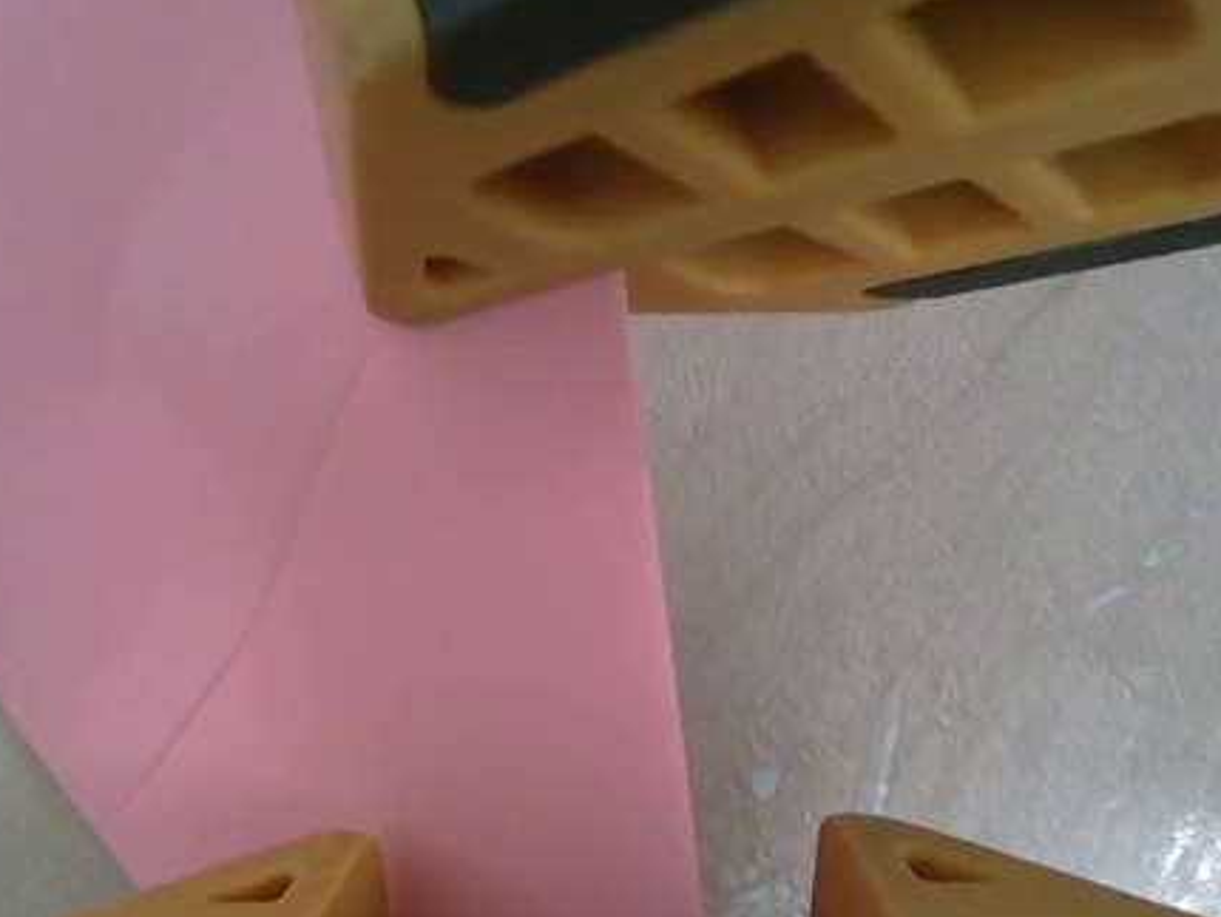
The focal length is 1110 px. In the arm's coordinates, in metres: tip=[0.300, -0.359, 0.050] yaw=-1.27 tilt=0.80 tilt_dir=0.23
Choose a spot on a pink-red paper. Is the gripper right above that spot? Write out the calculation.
Pink-red paper: pixel (41, 330)
Where the gripper would land: (571, 865)
Error right in the image ≈ -0.065 m
Error up in the image ≈ 0.061 m
Image right, in the arm's axes = (cos(yaw), sin(yaw)) = (cos(-1.27), sin(-1.27)) = (0.296, -0.955)
Image up, in the arm's axes = (-sin(yaw), cos(yaw)) = (0.955, 0.296)
Move = error right · image right + error up · image up = -0.065 · (0.296, -0.955) + 0.061 · (0.955, 0.296) = (0.039, 0.080) m
New position = tip + move = (0.300, -0.359) + (0.039, 0.080) = (0.339, -0.279) m
Distance to move = √(0.039² + 0.080²) = 0.089 m
Lined up (within 0.02 m)? 0.089 ≥ 0.02, so no
